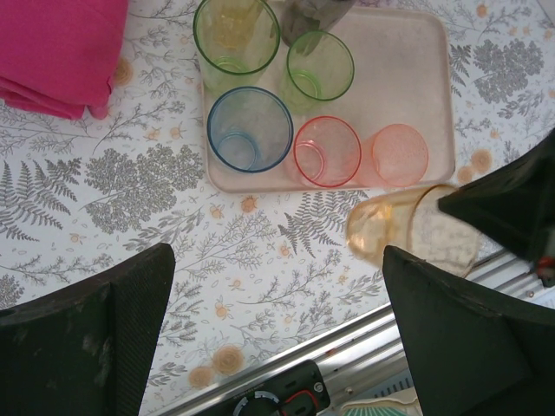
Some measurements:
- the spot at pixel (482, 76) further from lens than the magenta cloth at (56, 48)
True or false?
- True
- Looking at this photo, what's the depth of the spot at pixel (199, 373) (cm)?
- Around 44.6 centimeters
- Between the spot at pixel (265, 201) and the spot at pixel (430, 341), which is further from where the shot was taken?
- The spot at pixel (265, 201)
